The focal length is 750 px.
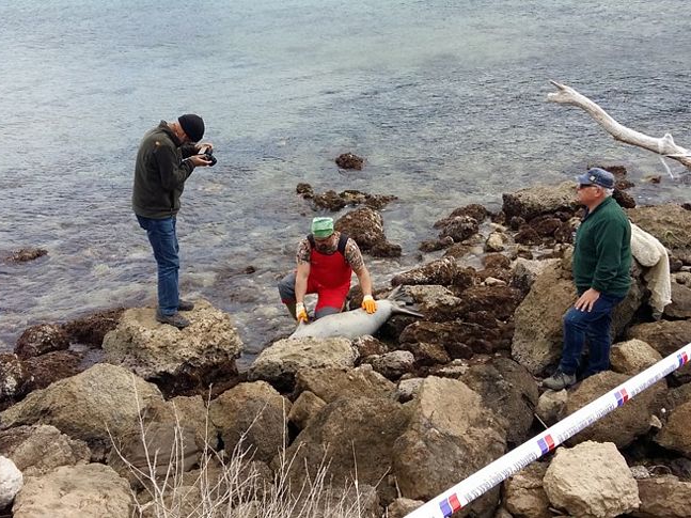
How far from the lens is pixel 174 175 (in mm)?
8063

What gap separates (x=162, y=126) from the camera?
319 inches

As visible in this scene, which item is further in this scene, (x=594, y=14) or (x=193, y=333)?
(x=594, y=14)

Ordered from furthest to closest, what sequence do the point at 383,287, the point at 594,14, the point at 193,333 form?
the point at 594,14 → the point at 383,287 → the point at 193,333

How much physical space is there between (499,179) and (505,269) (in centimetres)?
435

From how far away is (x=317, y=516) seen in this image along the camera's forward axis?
4.73 m

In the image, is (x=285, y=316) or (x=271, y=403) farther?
(x=285, y=316)

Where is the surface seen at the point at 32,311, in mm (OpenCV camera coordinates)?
(-4671, 781, 11302)

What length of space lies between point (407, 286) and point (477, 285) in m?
1.04

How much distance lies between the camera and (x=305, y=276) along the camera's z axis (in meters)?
9.05

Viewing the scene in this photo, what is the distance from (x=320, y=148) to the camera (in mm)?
17140

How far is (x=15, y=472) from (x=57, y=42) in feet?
89.2

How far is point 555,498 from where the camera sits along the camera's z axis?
482cm

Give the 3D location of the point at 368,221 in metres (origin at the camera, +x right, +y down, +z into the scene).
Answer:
(0.40, -0.63, 12.73)

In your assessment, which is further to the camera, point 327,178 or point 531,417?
point 327,178

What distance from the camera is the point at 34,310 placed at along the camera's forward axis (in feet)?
37.2

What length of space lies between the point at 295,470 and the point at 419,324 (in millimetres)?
3608

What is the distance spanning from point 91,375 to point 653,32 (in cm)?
2310

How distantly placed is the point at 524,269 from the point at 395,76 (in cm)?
1351

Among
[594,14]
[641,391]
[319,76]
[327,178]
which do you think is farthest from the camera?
[594,14]

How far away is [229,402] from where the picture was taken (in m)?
7.01

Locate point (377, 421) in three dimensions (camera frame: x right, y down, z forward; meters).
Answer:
(0.25, 1.28, 5.93)

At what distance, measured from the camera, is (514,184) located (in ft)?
48.3
